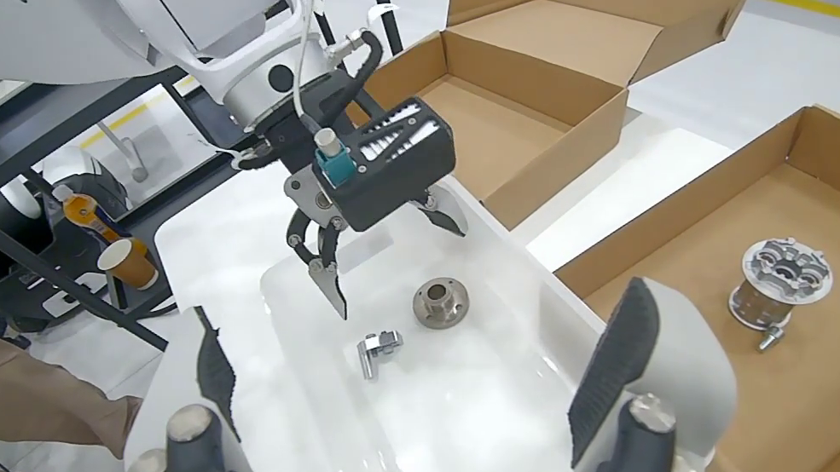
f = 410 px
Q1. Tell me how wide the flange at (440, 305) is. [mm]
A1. 55 mm

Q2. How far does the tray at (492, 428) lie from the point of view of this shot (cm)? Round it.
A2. 32 cm

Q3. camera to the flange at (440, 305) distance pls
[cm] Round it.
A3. 38 cm

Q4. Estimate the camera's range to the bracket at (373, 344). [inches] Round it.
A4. 15 in

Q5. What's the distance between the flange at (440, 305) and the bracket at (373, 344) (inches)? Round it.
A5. 3 in

